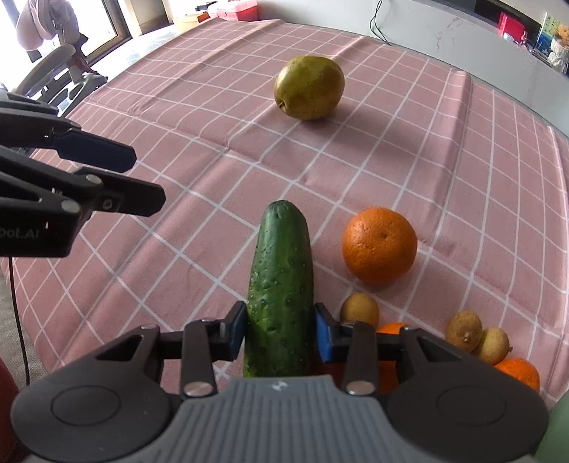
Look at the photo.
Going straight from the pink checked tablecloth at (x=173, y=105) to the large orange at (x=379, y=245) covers 28.4 centimeters.
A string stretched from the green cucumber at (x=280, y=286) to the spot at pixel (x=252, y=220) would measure 8.4 centimeters.
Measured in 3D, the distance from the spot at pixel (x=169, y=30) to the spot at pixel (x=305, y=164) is 225.8 centimeters.
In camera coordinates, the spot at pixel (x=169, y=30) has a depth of 160.9 centimeters.
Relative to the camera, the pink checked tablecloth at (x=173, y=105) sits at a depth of 29.0 centimeters.
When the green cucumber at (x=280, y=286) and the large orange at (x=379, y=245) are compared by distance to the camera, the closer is the green cucumber.
